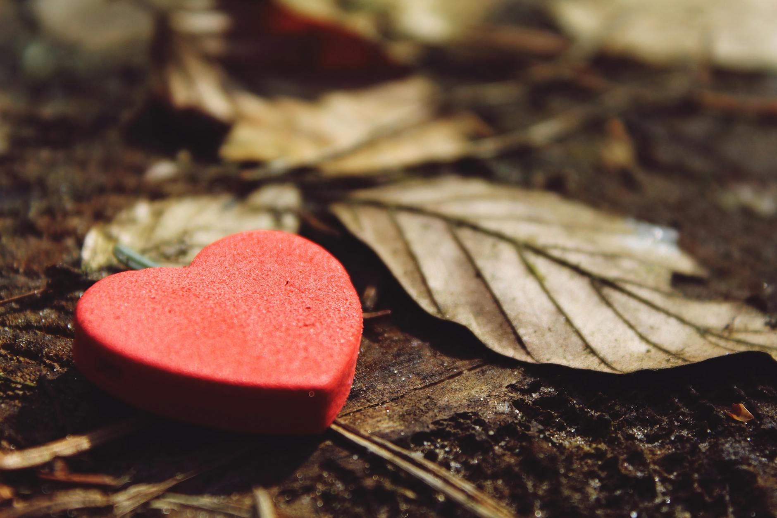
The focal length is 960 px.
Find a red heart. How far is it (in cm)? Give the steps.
Location: (227, 335)
Edges: (75, 340), (360, 333)
Apparent span = sqrt((360 - 75)^2 + (340 - 333)^2) = 285 px
True span: about 3.2 cm
Distance = focal length * true span / apparent span = 960 * 3.2 / 285 = 10.8 cm
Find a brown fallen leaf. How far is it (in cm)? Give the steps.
Location: (189, 224)
Edges: (82, 247), (300, 201)
Apparent span = sqrt((300 - 82)^2 + (247 - 201)^2) = 223 px
True span: about 3.1 cm
Distance = focal length * true span / apparent span = 960 * 3.1 / 223 = 13.3 cm
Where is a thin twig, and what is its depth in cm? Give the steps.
Location: (570, 120)
Edges: (466, 155), (684, 85)
Apparent span = sqrt((684 - 466)^2 + (155 - 85)^2) = 229 px
True span: about 4.0 cm
Distance = focal length * true span / apparent span = 960 * 4.0 / 229 = 16.8 cm
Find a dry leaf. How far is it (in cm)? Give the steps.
Location: (348, 127)
Edges: (227, 137), (474, 125)
Apparent span = sqrt((474 - 227)^2 + (137 - 125)^2) = 247 px
True span: about 4.1 cm
Distance = focal length * true span / apparent span = 960 * 4.1 / 247 = 15.9 cm
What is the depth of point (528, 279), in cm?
12.5
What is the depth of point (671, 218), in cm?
14.5
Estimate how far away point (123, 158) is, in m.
0.145
